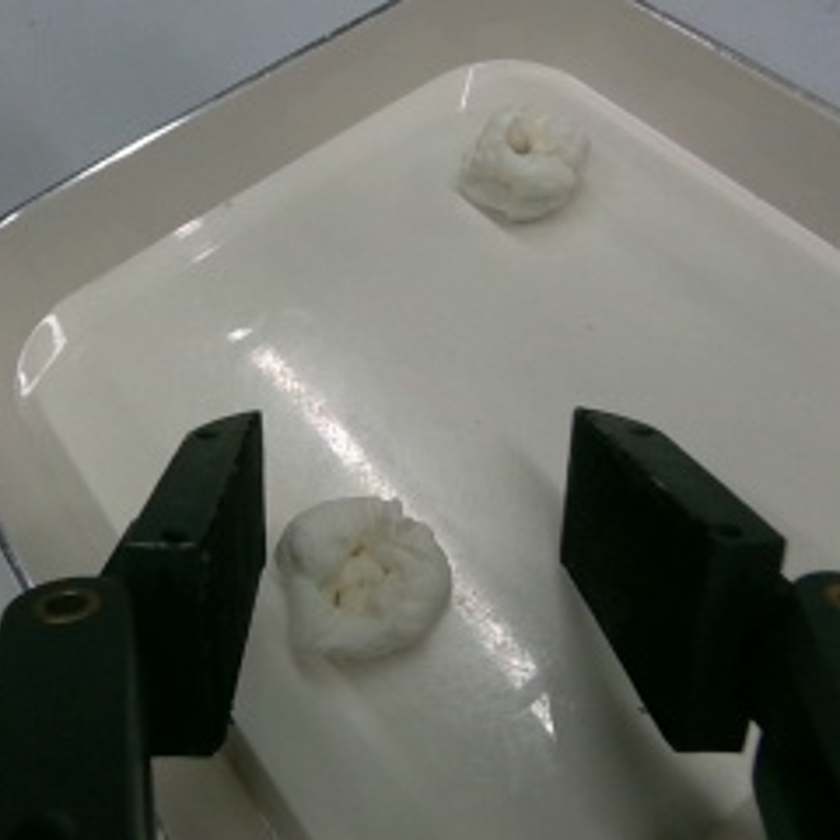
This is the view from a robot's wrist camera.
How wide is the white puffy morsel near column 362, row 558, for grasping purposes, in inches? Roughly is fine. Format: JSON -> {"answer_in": 1}
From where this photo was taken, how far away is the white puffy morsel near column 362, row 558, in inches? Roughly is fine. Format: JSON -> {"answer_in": 4}
